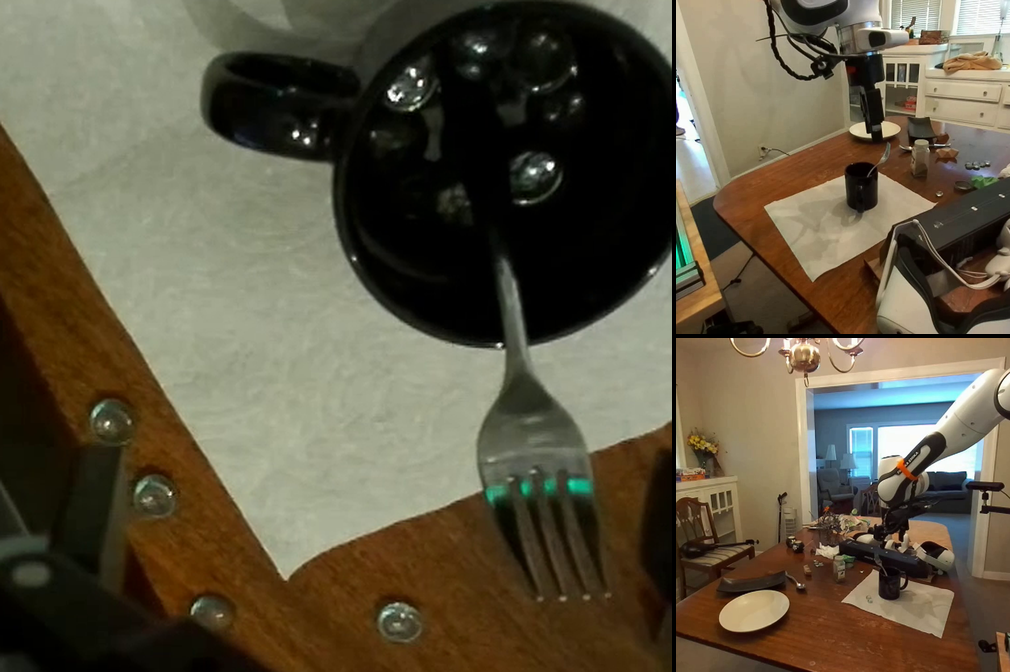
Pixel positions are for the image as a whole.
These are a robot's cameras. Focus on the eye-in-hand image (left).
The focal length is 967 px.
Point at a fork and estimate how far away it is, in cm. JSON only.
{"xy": [530, 434], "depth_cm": 22.0}
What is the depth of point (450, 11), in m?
0.224
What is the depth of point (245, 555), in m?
0.392
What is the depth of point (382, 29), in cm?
27.8
